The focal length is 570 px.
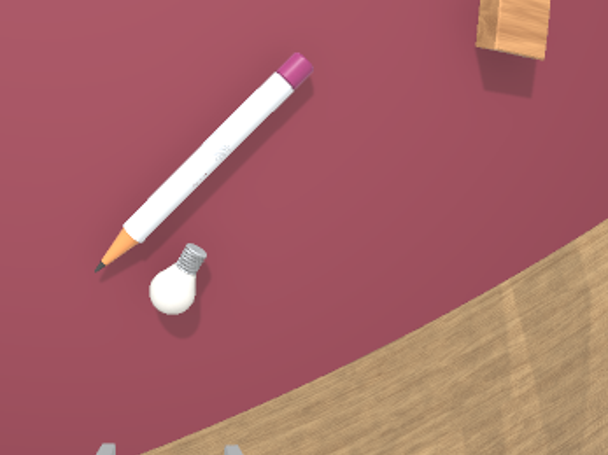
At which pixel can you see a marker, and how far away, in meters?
(209, 154), 0.262 meters

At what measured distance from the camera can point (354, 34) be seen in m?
0.277

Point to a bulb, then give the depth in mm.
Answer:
(177, 282), 272 mm

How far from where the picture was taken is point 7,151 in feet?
0.791

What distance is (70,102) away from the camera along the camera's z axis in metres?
0.244

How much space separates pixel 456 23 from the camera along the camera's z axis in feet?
0.959

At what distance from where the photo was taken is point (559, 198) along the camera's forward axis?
0.360 meters

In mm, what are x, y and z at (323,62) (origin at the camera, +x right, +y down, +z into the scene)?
(12, -82, 277)

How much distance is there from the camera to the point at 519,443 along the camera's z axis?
1626 millimetres

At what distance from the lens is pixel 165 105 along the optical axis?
0.259 metres

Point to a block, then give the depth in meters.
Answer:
(512,21), 0.281 meters

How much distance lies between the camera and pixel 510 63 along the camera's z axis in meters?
0.312
